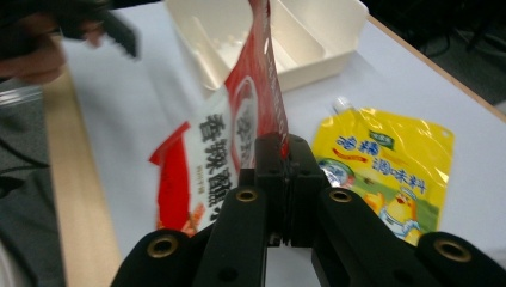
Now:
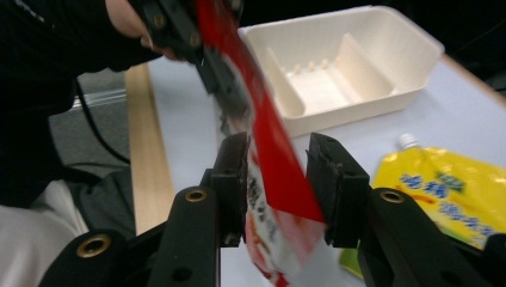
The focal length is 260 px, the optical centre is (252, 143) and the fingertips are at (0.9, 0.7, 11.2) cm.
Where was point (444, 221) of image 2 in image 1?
[376, 178]
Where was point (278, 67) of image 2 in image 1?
[206, 37]
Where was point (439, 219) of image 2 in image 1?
[371, 176]
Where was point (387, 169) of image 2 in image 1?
[324, 133]
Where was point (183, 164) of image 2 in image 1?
[111, 160]
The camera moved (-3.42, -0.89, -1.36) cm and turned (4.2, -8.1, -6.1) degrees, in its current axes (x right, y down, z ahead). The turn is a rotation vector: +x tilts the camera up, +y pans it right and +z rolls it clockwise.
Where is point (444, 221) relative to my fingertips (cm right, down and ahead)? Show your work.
Match in image 1: (376, 178)
Lens distortion: small, but the parallax is too slight for a reliable depth
Estimated depth ~ 26.3 cm
Right of the camera ~ 19.6 cm
Down from the camera ~ 8.0 cm
From the fingertips = (right, down, depth) - fingertips = (19.6, 8.0, 26.3) - (0.9, 0.7, 11.2) = (18.7, 7.3, 15.1) cm
Would closing now pinch that exact spot? no
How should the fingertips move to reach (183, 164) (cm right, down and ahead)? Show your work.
Match in image 1: (111, 160)
Lens distortion: small
Without the rotation = (111, 160) rotated by (-4.2, 8.1, 6.1) degrees = (153, 165)
Parallax in x = 153 - 183 = -30 px
Pixels from centre = 153 - 252 = -99 px
Depth = (focal length * move right - pixels from centre * move ahead) / parallax = (260 * (-3.42) - (-99) * (-1.36)) / (-30) = (-889.2 - 134.64) / (-30) = -1023.84 / (-30) = 34.1 cm
Right of the camera = (x - centre x) * depth / focal length = (183 - 252) * 34.1 / 260 = -9.0 cm
Down from the camera = (y - centre y) * depth / focal length = (164 - 143) * 34.1 / 260 = 2.8 cm
From the fingertips = (right, down, depth) - fingertips = (-9.0, 2.8, 34.1) - (0.9, 0.7, 11.2) = (-9.9, 2.1, 22.9) cm
Would closing now pinch that exact spot? no
